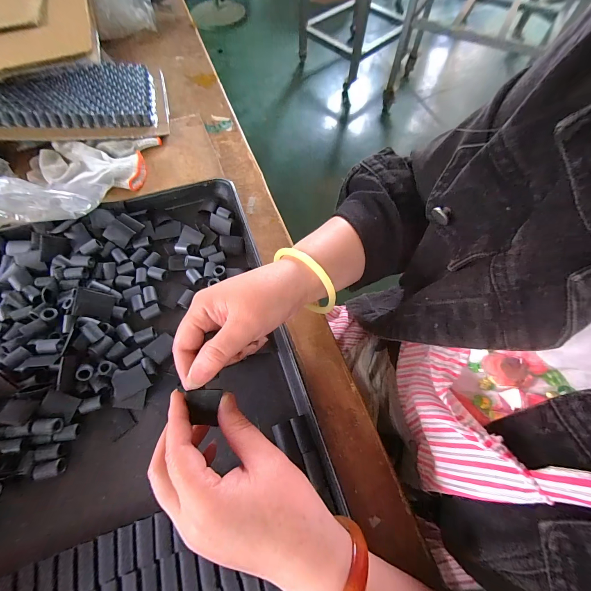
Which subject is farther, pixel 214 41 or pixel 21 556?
pixel 214 41

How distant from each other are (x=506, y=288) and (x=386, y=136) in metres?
1.780

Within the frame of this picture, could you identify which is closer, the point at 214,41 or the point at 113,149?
the point at 113,149

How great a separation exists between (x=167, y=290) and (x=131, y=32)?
631mm

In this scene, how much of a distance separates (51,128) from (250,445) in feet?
1.770

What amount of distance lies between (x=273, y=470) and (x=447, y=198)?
233mm

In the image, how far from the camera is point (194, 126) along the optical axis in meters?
0.483

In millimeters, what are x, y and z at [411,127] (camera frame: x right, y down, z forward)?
(695, -1008, 1701)

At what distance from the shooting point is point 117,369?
0.295m

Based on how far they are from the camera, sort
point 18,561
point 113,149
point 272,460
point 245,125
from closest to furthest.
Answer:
point 272,460 < point 18,561 < point 113,149 < point 245,125

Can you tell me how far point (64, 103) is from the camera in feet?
1.414

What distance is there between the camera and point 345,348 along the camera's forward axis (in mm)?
430

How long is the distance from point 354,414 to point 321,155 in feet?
5.085

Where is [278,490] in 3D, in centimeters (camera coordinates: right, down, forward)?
(-1.0, 12.0, 17.4)

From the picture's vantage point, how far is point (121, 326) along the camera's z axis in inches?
12.39

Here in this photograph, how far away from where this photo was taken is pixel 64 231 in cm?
34.7

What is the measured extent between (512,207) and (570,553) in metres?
0.196

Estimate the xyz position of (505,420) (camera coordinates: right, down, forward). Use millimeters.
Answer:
(137, 81, 184)

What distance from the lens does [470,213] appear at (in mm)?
215

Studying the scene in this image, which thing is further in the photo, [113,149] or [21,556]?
[113,149]

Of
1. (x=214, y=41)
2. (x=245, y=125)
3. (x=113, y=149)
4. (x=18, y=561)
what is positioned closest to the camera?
(x=18, y=561)

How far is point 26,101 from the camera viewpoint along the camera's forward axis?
1.380ft

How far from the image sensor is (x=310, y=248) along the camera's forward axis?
24.4cm
